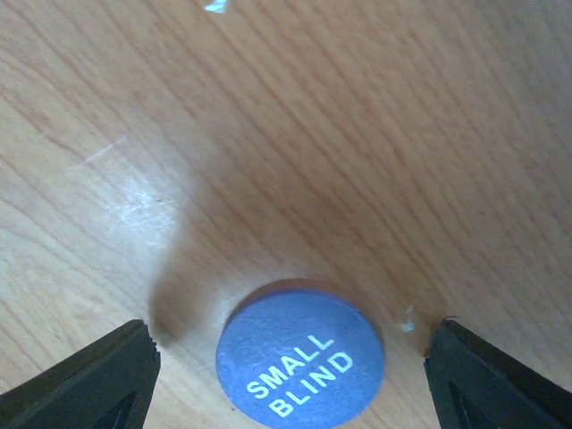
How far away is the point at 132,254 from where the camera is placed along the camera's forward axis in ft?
0.306

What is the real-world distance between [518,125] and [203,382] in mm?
108

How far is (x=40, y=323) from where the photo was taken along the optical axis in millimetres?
102

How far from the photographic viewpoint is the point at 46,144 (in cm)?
8.6

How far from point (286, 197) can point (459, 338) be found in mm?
51

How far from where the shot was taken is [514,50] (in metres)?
0.074

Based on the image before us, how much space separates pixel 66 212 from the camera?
0.298ft

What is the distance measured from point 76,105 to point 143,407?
2.99 inches

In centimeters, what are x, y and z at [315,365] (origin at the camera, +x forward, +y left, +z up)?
(9.6, -0.8, -4.2)

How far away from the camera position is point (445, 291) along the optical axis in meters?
0.091

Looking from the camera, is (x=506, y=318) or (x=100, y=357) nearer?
(x=100, y=357)

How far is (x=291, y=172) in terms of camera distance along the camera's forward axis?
0.084 metres

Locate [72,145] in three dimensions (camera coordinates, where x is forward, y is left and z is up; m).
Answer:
(0.085, 0.053, 0.017)

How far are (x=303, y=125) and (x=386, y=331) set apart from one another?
0.195 feet

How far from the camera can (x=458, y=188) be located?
3.27 inches

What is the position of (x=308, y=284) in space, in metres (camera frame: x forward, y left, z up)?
(0.093, -0.006, -0.019)

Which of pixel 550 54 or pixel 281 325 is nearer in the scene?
pixel 550 54

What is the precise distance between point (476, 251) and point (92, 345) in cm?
9.2

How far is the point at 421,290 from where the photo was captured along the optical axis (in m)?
0.092

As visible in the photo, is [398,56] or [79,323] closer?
[398,56]

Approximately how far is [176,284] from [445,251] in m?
0.071
